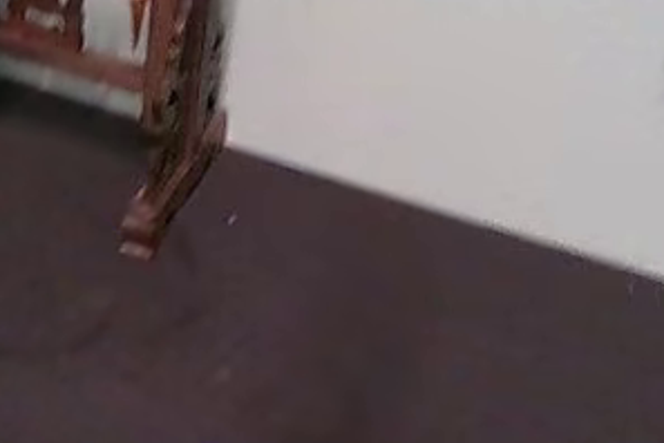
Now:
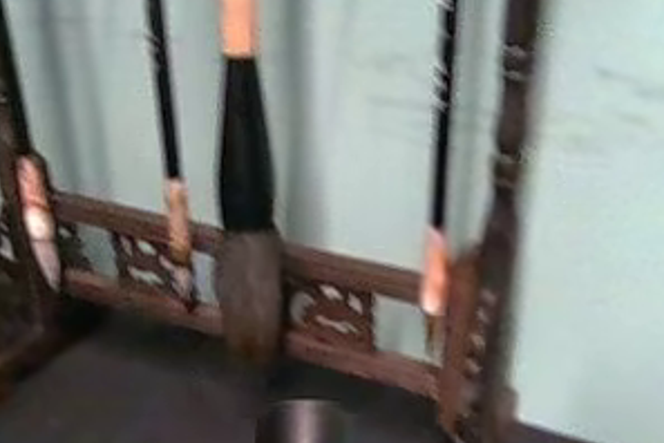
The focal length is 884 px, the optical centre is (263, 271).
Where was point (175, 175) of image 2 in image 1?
out of view
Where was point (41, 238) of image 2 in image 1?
out of view
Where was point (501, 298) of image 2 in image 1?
out of view
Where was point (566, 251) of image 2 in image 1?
out of view
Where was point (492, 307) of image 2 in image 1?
out of view
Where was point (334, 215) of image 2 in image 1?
out of view
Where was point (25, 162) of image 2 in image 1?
out of view
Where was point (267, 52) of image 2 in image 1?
out of view
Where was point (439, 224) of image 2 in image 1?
out of view
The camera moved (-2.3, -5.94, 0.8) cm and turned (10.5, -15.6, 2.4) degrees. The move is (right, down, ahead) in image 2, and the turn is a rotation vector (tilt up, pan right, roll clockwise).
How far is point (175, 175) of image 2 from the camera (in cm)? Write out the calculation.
In image 1: out of view, so can't triangulate
Depth by eye: about 38.4 cm
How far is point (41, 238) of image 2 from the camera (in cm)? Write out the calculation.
In image 1: out of view, so can't triangulate
Depth by eye: about 44.0 cm
